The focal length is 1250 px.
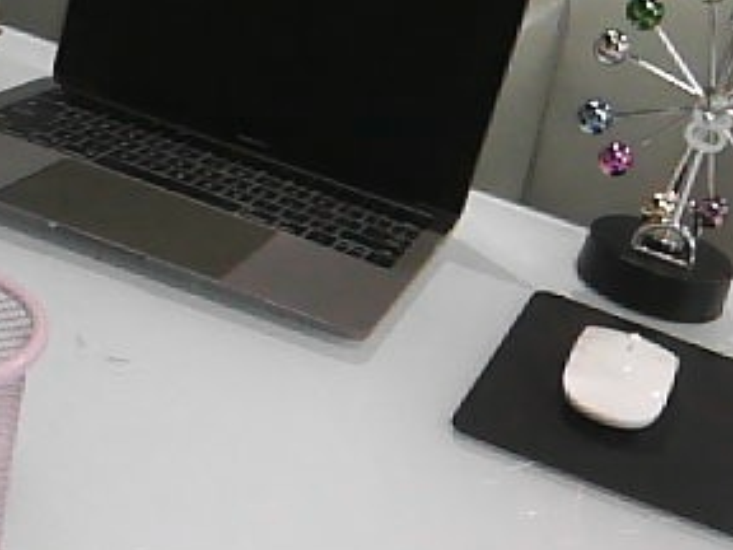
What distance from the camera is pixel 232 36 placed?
86.3 cm

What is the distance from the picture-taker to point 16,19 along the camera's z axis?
1285 millimetres

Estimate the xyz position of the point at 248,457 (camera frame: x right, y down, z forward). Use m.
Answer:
(-0.052, 0.080, 0.558)

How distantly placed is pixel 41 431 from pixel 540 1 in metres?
0.668

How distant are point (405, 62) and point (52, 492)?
1.393 ft

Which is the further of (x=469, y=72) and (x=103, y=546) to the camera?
(x=469, y=72)

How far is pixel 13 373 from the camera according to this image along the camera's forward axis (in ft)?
1.310

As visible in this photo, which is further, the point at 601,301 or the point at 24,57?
the point at 24,57

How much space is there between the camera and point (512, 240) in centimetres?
86.5

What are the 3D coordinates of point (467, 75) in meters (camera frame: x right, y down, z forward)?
(0.066, -0.131, 0.826)

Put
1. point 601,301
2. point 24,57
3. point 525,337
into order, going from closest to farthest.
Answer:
point 525,337 < point 601,301 < point 24,57

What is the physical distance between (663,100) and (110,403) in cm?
66.6

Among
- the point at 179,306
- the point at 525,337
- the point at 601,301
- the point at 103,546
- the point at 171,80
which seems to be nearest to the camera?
the point at 103,546

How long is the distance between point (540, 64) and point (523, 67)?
0.024 m

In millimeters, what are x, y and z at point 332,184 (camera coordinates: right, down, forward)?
(-22, -60, 847)

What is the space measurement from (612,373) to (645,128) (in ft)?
1.534

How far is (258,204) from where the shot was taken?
785mm

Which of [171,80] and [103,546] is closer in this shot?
[103,546]

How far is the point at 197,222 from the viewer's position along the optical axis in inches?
29.16

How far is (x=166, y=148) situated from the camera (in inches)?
32.74

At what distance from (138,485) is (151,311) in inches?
5.87

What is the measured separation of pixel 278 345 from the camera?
654 millimetres

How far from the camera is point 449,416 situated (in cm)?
62.9
